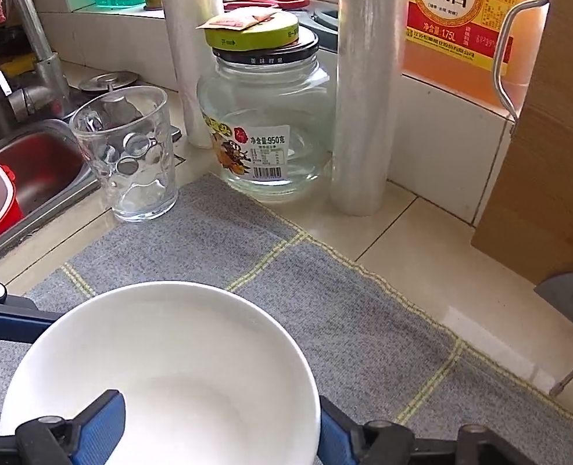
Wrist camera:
(1) How far away does the point at <465, 210> sit from the point where this was shot?
Solution: 0.361 metres
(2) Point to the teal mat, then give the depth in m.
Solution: I don't see the teal mat anywhere in the frame.
(3) Quick one: depth of the mat at <376, 333>?
Solution: 0.279 metres
